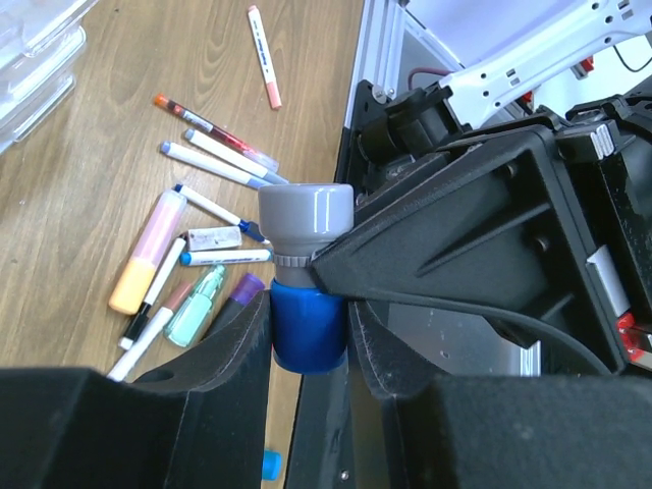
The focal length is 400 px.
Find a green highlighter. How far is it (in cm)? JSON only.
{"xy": [181, 331], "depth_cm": 35.7}
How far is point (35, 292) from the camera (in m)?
0.303
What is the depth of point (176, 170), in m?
0.389
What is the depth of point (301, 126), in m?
0.499
